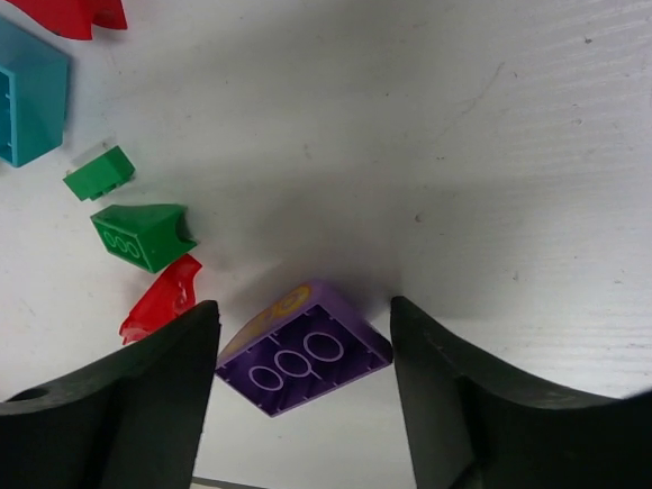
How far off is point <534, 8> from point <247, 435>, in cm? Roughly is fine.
The distance is about 22cm.
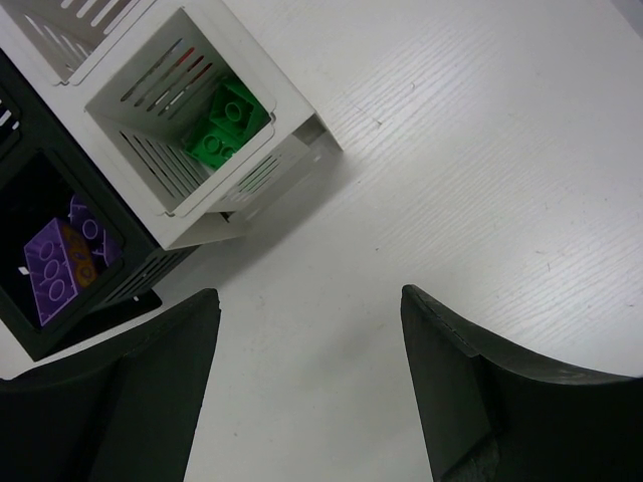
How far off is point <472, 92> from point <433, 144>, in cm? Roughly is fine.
The distance is about 5cm.
